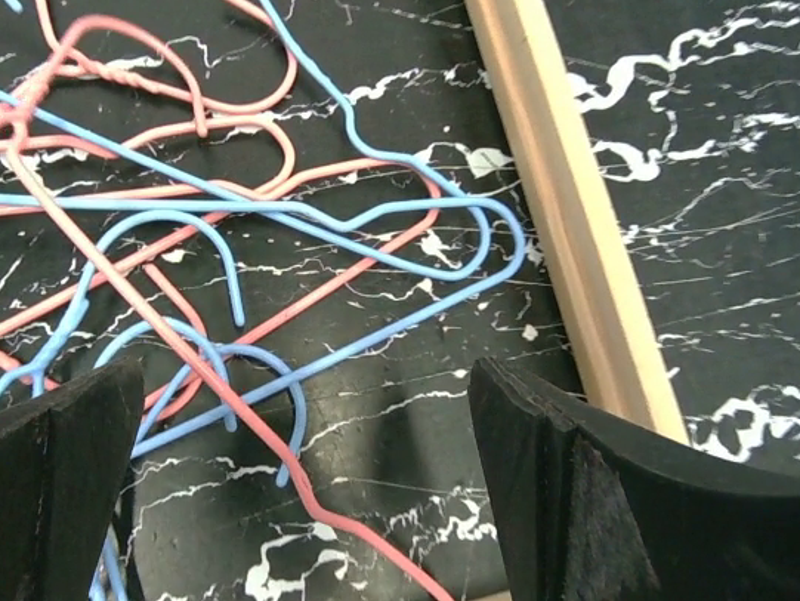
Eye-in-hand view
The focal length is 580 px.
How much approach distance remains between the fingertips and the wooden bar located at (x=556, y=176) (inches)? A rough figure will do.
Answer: About 4 in
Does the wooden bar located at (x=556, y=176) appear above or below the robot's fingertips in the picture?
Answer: Above
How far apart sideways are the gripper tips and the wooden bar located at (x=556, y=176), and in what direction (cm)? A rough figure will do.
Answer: 10 cm to the right
